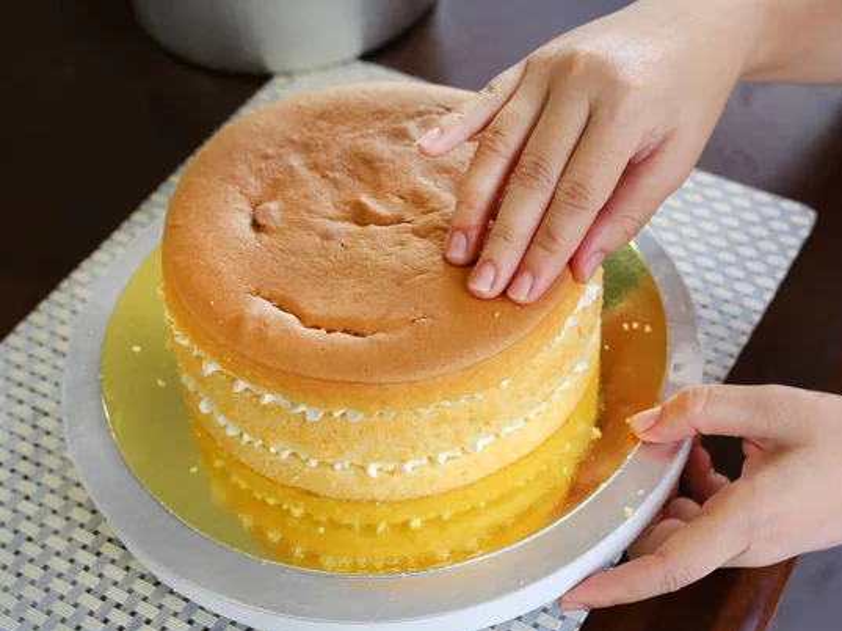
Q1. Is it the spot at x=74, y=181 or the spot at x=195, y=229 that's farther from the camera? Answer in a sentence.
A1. Ranking the spot at x=74, y=181 and the spot at x=195, y=229 by depth, the farther comes out as the spot at x=74, y=181.

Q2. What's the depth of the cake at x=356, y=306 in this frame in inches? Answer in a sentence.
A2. From the lens, the cake at x=356, y=306 is about 23.9 inches away.

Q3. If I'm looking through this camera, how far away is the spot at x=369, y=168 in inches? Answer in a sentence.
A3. From where the picture was taken, the spot at x=369, y=168 is about 26.2 inches away.

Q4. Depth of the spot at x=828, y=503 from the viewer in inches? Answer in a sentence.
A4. The camera is separated from the spot at x=828, y=503 by 24.4 inches.

